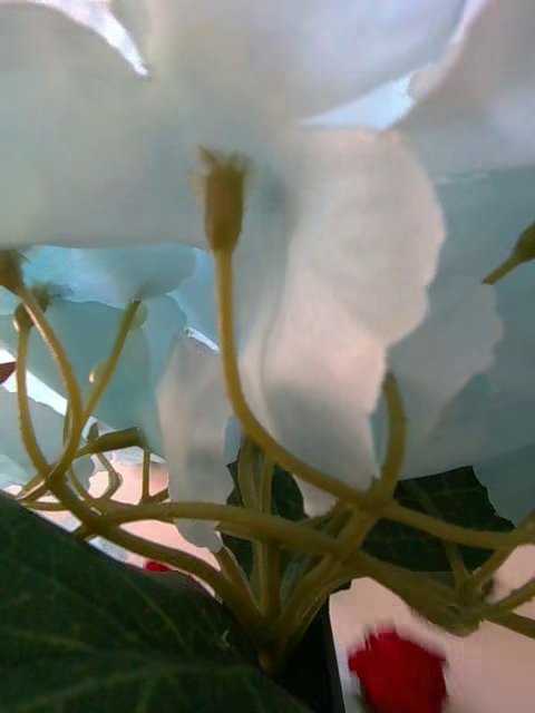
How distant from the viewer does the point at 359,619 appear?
437 millimetres

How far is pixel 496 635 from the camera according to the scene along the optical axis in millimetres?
405

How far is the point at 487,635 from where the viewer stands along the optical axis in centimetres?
40.6

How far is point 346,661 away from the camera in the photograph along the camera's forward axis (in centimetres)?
40.6

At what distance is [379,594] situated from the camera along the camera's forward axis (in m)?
0.454
